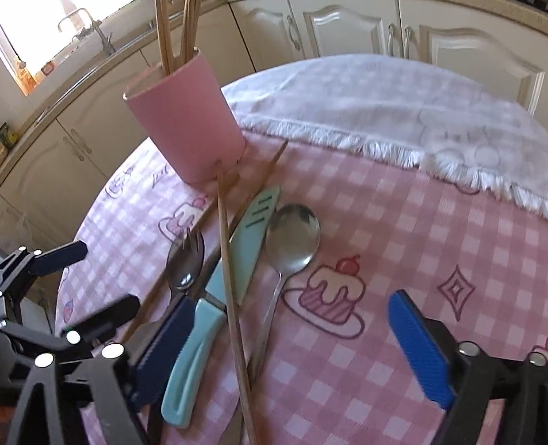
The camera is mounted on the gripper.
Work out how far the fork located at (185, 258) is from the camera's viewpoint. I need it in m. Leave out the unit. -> 0.20
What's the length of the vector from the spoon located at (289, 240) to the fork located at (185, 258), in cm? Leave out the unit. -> 8
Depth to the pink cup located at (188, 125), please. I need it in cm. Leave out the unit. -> 21
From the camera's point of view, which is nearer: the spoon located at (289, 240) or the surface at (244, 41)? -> spoon located at (289, 240)
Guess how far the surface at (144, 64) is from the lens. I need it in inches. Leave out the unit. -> 34
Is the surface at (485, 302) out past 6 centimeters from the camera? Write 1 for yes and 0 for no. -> 1
